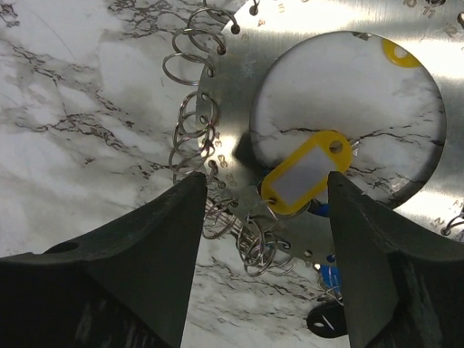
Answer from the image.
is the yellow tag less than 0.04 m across yep
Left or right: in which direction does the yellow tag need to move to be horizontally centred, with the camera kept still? left
